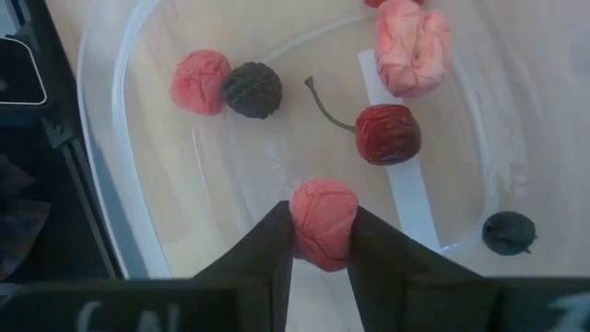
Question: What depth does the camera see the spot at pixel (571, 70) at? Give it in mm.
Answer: 98 mm.

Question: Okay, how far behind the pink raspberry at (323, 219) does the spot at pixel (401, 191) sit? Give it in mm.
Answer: 35 mm.

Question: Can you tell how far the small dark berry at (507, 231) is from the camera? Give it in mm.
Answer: 105 mm.

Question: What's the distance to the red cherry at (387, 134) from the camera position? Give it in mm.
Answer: 103 mm.

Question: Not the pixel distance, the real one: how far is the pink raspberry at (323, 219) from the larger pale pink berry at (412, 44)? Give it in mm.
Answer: 59 mm.

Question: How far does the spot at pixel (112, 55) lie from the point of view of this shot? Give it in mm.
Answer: 177 mm.

